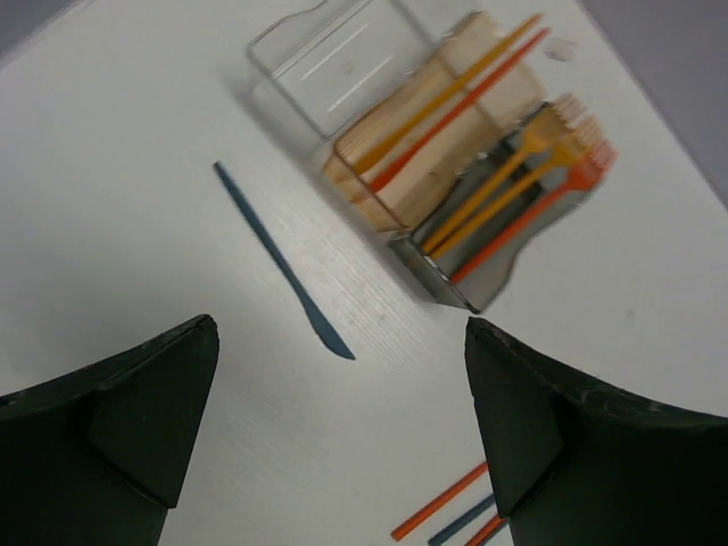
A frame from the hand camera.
Operator: The tan-orange box at (438, 176): nearer than 10 centimetres to the end effector's fingertips?
A: No
B: Yes
Robot: A: No
